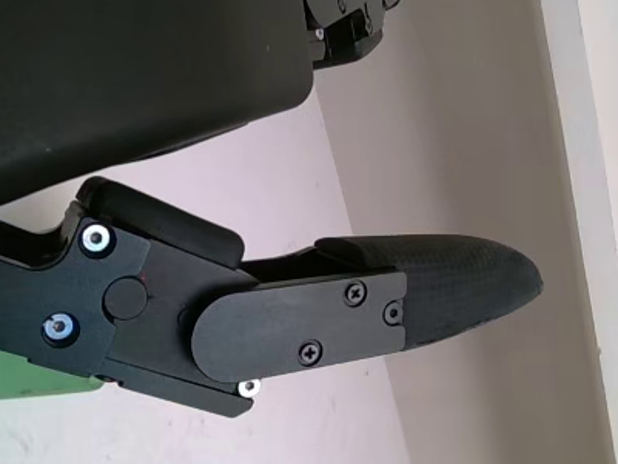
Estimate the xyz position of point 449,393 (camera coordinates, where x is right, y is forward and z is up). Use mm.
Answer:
(141, 624, -164)

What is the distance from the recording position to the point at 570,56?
0.461 metres

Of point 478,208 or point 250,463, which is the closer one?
point 250,463

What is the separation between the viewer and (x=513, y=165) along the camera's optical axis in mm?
527

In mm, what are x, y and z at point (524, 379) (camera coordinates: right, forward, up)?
(206, 595, -142)

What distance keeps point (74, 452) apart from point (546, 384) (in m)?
0.480

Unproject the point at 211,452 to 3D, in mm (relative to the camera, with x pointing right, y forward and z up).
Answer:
(-54, 331, -122)

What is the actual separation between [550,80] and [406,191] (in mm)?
151

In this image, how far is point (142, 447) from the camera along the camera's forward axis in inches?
10.94

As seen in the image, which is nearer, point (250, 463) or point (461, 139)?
point (250, 463)

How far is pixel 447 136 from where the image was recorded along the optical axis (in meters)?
0.536

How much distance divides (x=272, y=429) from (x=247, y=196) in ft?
0.514

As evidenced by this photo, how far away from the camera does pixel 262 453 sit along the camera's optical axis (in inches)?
15.06

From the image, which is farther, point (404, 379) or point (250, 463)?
point (404, 379)

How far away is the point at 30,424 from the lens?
8.58 inches

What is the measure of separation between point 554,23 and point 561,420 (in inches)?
14.49

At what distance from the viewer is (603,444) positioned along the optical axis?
0.589 metres

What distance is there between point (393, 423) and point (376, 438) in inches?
2.28

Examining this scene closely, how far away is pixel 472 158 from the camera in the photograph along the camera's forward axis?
0.536 meters

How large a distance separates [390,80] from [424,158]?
0.074 metres

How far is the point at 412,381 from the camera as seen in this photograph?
63.1cm
